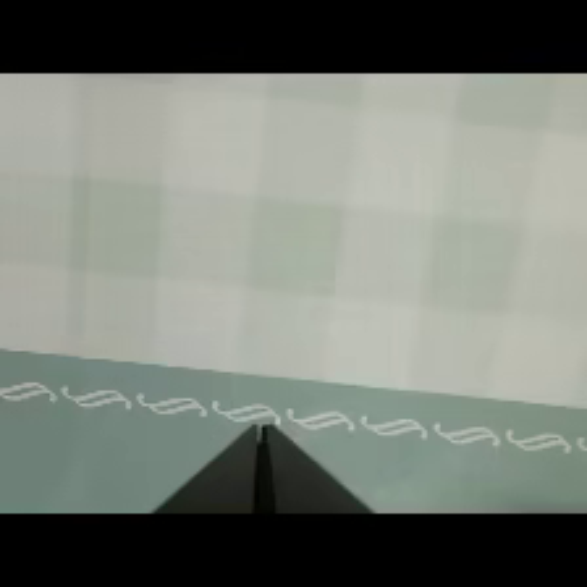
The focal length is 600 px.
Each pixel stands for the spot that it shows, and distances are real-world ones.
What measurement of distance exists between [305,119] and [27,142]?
12.2 cm

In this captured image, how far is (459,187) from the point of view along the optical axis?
27.0 centimetres

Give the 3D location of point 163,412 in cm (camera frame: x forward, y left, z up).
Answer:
(28.9, 4.4, -4.2)

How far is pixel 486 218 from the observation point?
274mm

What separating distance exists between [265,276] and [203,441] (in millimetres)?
86

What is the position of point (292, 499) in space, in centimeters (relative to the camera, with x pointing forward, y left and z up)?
(13.9, -0.9, -4.0)

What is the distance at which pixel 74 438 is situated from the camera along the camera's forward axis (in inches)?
11.53

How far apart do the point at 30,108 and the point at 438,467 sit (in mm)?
251

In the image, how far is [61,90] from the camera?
25.7 centimetres

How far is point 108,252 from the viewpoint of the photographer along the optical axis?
0.897ft

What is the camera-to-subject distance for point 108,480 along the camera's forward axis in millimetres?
298

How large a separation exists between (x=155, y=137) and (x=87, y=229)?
0.168 feet

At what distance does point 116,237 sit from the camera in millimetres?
272

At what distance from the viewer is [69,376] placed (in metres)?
0.28

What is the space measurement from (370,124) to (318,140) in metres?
0.02

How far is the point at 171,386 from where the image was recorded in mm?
286

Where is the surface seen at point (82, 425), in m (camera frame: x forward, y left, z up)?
(0.291, 0.083, -0.048)

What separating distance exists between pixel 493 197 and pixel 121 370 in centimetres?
18.9
